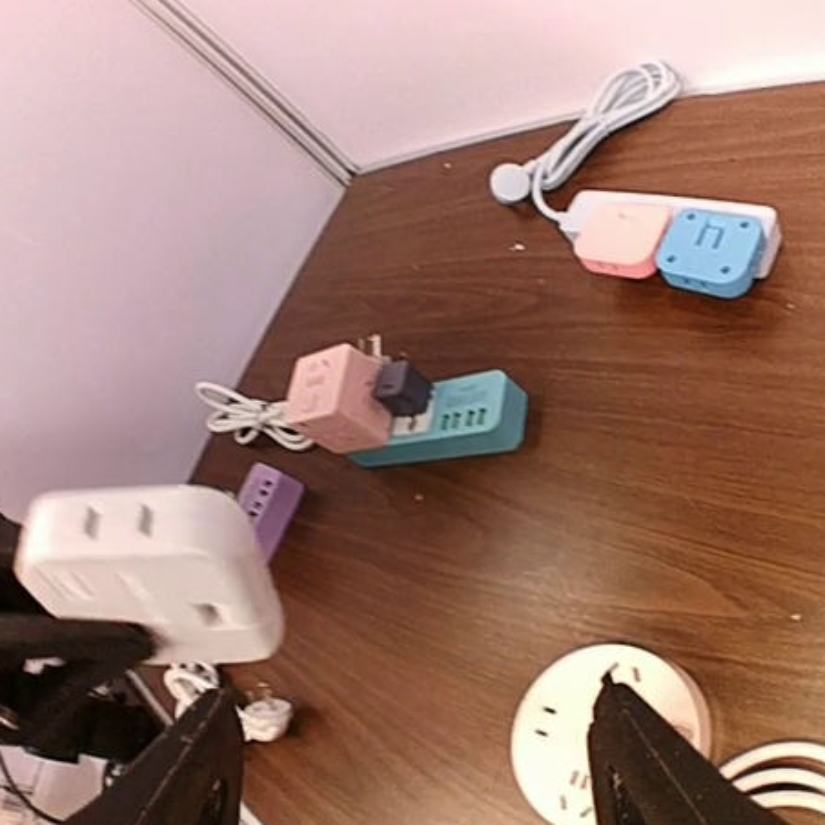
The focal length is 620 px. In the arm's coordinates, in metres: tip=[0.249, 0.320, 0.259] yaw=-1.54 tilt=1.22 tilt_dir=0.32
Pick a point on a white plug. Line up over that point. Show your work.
White plug: pixel (164, 560)
Going straight down, the gripper lands at: (731, 754)
Offset right in the picture ≈ -0.042 m
Offset up in the picture ≈ 0.031 m
Picture right, in the arm's axes = (cos(yaw), sin(yaw)) = (cos(-1.54), sin(-1.54)) = (0.031, -1.000)
Picture up, in the arm's axes = (-sin(yaw), cos(yaw)) = (1.000, 0.031)
Move = offset right · picture right + offset up · picture up = -0.042 · (0.031, -1.000) + 0.031 · (1.000, 0.031) = (0.030, 0.043) m
Target = tip + move = (0.249, 0.320) + (0.030, 0.043) = (0.279, 0.363) m
Length of the move = √(0.030² + 0.043²) = 0.052 m
Lined up already (within 0.02 m)? 0.052 ≥ 0.02, so no
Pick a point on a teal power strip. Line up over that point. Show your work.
Teal power strip: pixel (476, 416)
Going straight down, the gripper lands at: (731, 754)
Offset right in the picture ≈ -0.108 m
Offset up in the picture ≈ 0.244 m
Picture right, in the arm's axes = (cos(yaw), sin(yaw)) = (cos(-1.54), sin(-1.54)) = (0.031, -1.000)
Picture up, in the arm's axes = (-sin(yaw), cos(yaw)) = (1.000, 0.031)
Move = offset right · picture right + offset up · picture up = -0.108 · (0.031, -1.000) + 0.244 · (1.000, 0.031) = (0.241, 0.116) m
Target = tip + move = (0.249, 0.320) + (0.241, 0.116) = (0.490, 0.436) m
Length of the move = √(0.241² + 0.116²) = 0.267 m
Lined up already (within 0.02 m)? 0.267 ≥ 0.02, so no
